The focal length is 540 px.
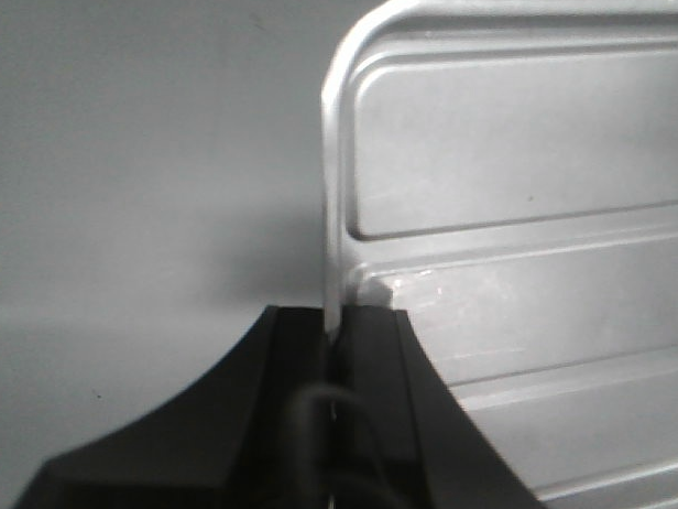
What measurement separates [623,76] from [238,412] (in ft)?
0.396

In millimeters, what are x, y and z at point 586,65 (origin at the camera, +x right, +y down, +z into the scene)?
(59, -45, 131)

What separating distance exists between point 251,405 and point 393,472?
0.022 m

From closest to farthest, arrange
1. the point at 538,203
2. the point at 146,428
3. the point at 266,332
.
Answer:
1. the point at 146,428
2. the point at 266,332
3. the point at 538,203

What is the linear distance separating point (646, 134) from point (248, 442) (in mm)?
127

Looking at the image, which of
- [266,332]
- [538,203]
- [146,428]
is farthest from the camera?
[538,203]

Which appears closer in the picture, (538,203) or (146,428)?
(146,428)

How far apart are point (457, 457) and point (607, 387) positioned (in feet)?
0.366

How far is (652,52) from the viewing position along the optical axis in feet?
0.444

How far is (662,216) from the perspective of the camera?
0.501 ft

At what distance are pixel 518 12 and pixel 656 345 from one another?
10.7 cm

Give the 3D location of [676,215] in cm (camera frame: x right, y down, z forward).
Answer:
(9.3, -1.1, 15.3)

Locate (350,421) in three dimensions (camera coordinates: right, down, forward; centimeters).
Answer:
(0.2, 2.5, 8.2)

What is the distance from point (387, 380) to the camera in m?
0.088

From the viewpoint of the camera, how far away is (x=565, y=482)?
170 millimetres

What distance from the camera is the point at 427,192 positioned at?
0.131m

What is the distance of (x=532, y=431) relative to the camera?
0.526ft

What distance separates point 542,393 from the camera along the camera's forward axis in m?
0.157

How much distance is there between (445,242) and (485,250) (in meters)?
0.012

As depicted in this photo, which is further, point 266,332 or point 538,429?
point 538,429

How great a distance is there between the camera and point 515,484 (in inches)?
2.56

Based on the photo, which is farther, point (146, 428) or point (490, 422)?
point (490, 422)

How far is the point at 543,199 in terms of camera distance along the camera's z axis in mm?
141
